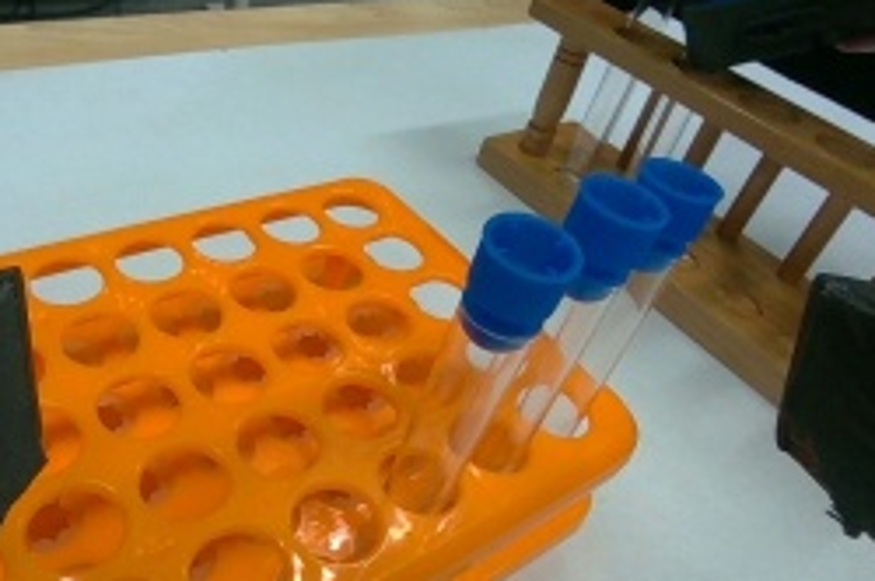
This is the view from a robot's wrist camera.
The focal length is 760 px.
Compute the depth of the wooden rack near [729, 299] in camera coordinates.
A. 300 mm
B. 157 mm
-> A
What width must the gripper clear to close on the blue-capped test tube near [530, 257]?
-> 14 mm
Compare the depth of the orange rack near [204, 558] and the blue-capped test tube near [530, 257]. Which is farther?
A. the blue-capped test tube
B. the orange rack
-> B
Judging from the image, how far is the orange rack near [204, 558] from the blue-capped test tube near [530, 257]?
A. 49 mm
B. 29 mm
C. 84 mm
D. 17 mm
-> C
